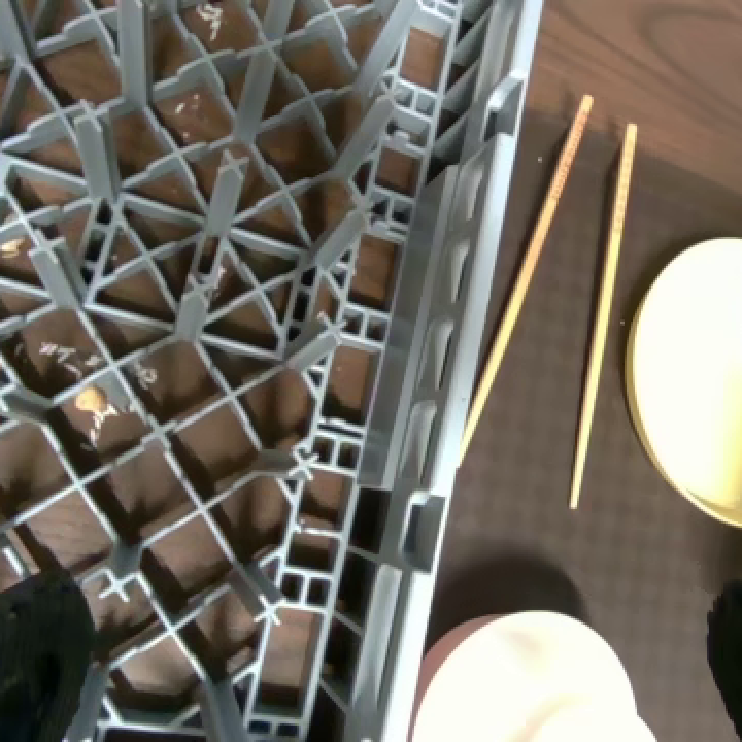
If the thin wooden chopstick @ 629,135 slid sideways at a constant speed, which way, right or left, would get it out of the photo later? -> left
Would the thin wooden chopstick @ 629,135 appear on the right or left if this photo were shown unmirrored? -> right
